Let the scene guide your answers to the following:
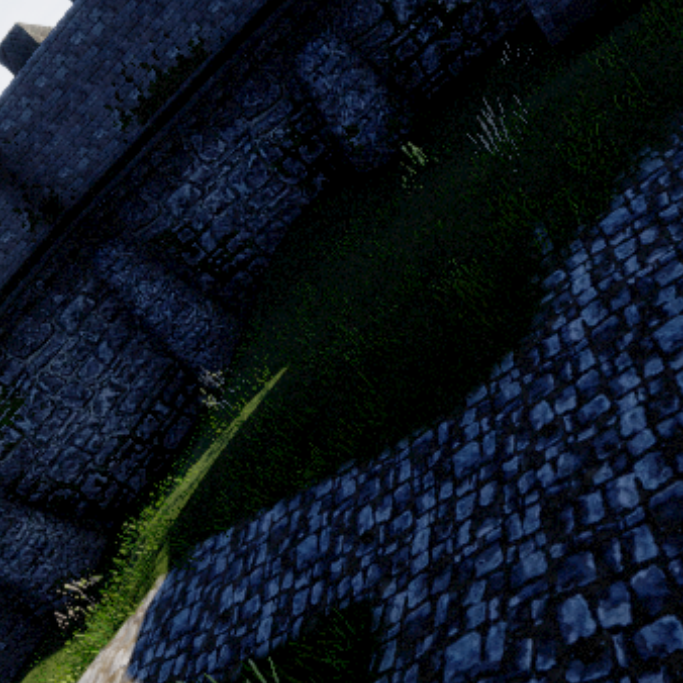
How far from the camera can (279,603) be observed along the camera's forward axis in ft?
28.0

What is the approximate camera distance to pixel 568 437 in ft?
21.2

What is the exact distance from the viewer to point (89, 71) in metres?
18.1

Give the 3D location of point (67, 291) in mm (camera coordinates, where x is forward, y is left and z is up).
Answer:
(20692, 7591, 1160)

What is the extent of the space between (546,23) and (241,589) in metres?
13.1

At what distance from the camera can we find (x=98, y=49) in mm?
17770

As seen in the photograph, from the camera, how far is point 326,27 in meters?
17.5

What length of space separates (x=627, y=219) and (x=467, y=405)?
10.8 ft

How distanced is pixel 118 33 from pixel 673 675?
17943mm

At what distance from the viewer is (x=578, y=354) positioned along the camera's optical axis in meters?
7.35

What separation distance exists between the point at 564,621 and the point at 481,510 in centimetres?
203

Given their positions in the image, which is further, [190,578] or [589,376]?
[190,578]

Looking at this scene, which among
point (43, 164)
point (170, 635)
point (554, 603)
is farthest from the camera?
point (43, 164)

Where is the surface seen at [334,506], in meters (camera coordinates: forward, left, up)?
(9.04, 0.07, -2.36)

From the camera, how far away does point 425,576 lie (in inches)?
260

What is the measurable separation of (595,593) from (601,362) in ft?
9.63

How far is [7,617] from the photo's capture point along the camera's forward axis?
20.1 m

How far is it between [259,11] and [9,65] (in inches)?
376

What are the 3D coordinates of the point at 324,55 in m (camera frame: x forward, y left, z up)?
(17.10, 0.20, 6.60)

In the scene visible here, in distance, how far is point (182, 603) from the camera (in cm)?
1038

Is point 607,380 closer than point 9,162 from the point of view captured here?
Yes

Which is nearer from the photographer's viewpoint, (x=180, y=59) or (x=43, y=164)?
(x=180, y=59)

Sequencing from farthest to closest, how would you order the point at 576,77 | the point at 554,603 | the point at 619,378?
the point at 576,77
the point at 619,378
the point at 554,603
